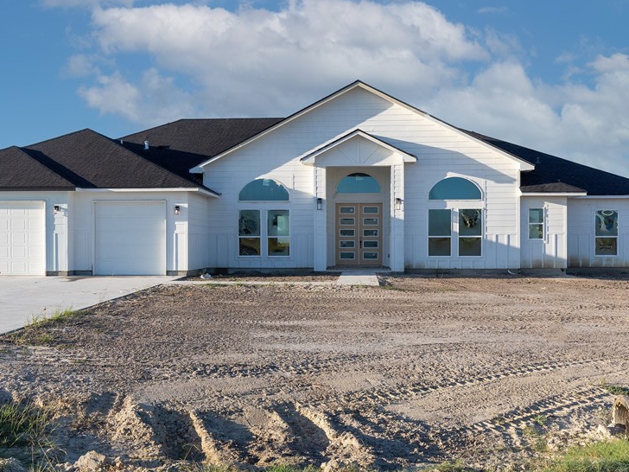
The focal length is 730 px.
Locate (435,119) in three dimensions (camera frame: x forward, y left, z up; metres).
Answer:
(24.31, -3.95, 3.82)

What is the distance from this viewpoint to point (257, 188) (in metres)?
24.7

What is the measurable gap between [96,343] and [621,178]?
2214 centimetres

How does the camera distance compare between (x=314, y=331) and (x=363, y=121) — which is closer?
(x=314, y=331)

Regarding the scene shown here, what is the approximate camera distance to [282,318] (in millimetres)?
13443

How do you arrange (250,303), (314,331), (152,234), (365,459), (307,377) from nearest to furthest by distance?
(365,459)
(307,377)
(314,331)
(250,303)
(152,234)

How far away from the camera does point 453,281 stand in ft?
71.8

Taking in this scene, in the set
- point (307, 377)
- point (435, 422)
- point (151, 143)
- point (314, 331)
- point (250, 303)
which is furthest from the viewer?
point (151, 143)

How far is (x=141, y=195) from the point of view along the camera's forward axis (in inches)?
889

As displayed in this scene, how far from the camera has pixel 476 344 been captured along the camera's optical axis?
10.9 m

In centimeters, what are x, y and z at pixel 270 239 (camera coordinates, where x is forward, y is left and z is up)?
(2471, 149, -10)

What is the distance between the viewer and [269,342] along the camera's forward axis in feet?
35.3

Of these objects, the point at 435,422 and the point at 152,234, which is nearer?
the point at 435,422

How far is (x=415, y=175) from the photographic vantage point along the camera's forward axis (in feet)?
80.0

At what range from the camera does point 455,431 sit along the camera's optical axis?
693 centimetres

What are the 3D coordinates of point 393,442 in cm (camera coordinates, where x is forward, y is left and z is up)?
(656, -71, -185)

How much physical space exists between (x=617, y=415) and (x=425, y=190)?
57.9 feet

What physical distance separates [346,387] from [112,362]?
119 inches

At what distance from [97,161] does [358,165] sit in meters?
8.62

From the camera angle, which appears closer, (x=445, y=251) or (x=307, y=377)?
(x=307, y=377)

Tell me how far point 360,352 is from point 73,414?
4.46 meters

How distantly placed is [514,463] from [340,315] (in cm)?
813

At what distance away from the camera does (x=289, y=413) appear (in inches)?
284
